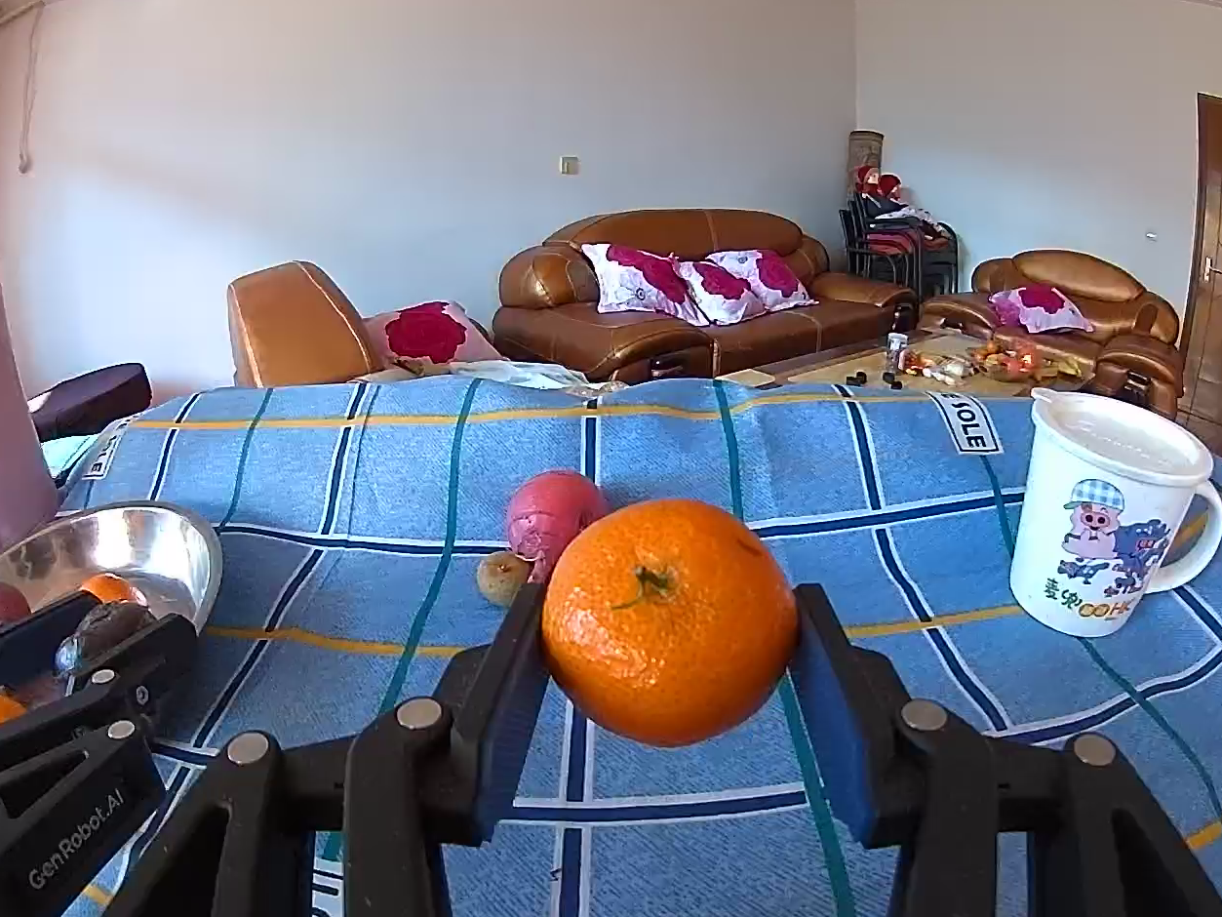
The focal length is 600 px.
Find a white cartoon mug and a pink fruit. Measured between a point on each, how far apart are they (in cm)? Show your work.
White cartoon mug: pixel (1117, 473), depth ~ 19.3 cm
Pink fruit: pixel (553, 509), depth ~ 27.3 cm
Gap in the image plane ~ 23.6 cm
Depth gap = 27.3 - 19.3 = 8.0 cm
Total distance = sqrt(gap in the image plane**2 + depth gap**2) = sqrt(23.6**2 + 8.0**2) = 24.9 cm
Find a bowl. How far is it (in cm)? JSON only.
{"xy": [163, 548], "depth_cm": 25.4}
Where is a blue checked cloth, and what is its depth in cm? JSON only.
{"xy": [684, 888], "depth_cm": 14.0}
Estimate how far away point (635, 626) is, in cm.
9.2
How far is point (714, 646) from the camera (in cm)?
9.2
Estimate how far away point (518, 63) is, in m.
2.32
